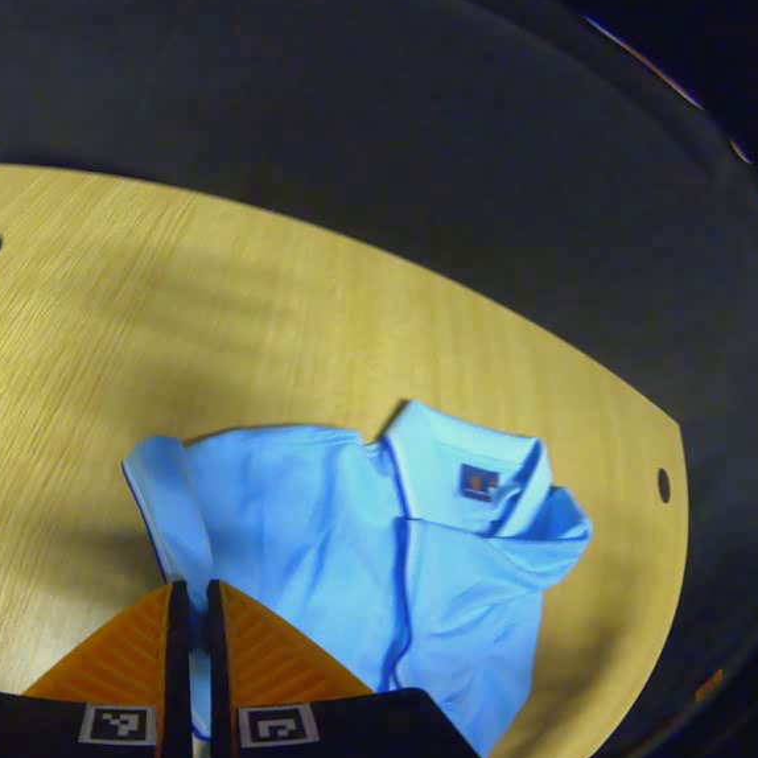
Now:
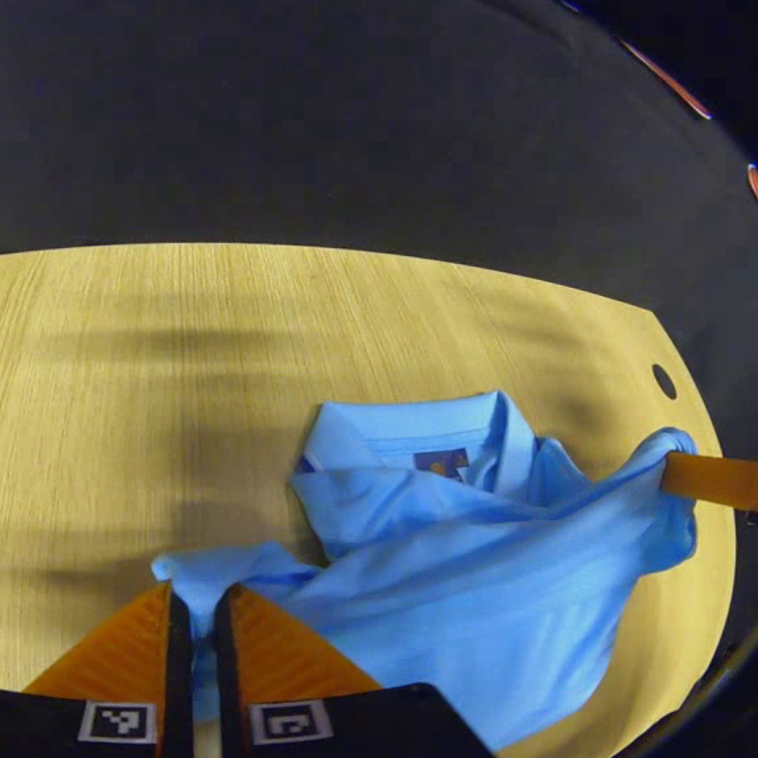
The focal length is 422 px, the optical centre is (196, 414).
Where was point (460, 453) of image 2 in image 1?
[494, 476]
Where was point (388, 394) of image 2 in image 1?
[455, 405]
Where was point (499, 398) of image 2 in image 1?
[537, 444]
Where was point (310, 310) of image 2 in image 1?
[413, 321]
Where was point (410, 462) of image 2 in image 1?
[456, 470]
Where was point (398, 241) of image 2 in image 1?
[496, 289]
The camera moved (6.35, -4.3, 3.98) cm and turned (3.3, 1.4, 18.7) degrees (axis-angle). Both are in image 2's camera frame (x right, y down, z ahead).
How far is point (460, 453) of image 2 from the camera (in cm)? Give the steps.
Match in image 1: (494, 476)
Lens distortion: too large to triangulate
Depth by eye ≈ 23.4 cm
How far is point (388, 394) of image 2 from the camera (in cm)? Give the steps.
Match in image 1: (455, 405)
Lens distortion: too large to triangulate
Depth by eye ≈ 27.8 cm
